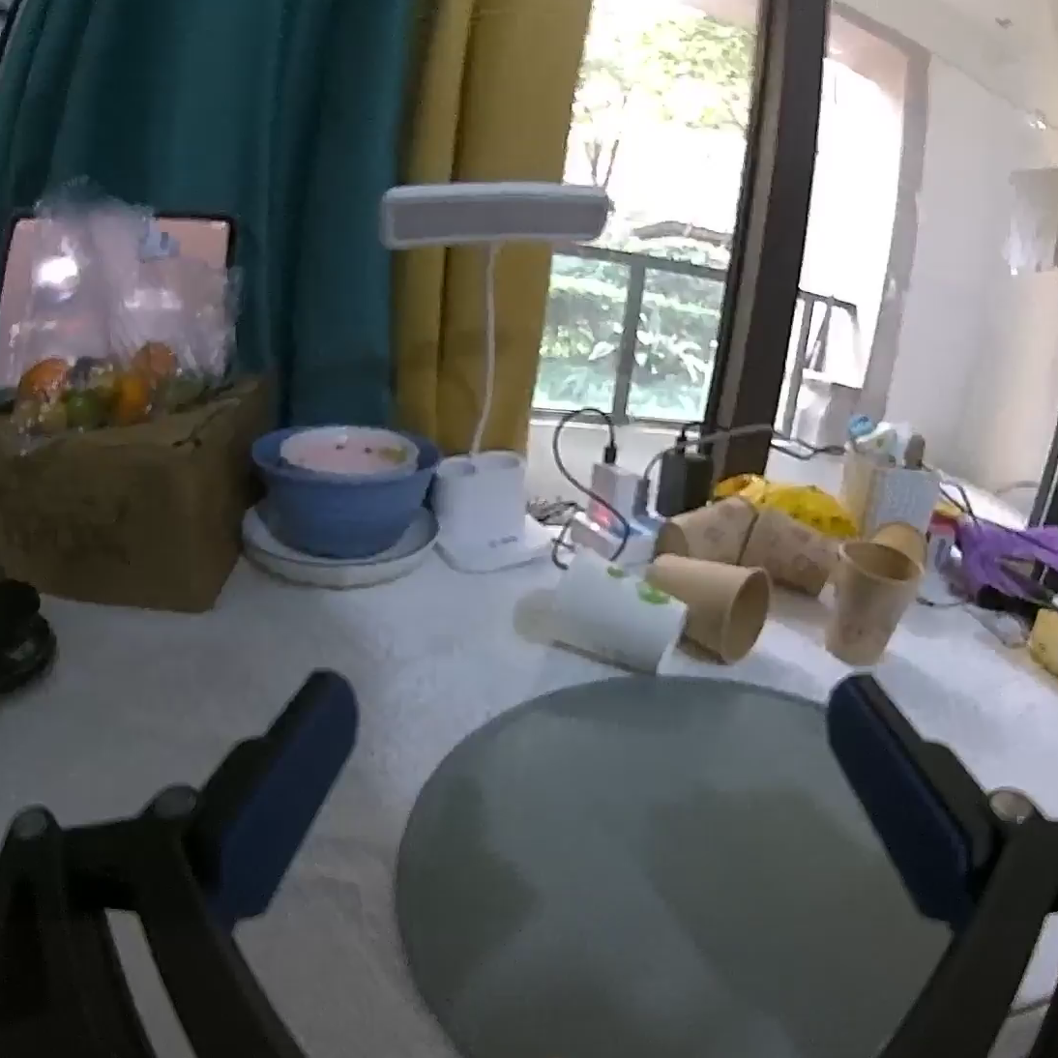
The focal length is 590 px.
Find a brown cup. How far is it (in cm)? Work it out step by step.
Pixel: (729, 601)
Opposite edges: (698, 644), (713, 562)
Span in pixels = √((713 − 698)² + (644 − 562)²) = 83 px
Real span ≈ 6.1 cm
Depth = focal length × real span / span in pixels = 590 × 6.1 / 83 = 43.4 cm
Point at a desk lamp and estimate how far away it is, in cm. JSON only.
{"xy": [487, 531], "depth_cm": 53.6}
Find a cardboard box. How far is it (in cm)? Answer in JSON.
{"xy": [128, 517], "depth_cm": 31.2}
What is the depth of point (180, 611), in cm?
35.7
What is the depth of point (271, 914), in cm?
18.0
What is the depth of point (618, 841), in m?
0.257
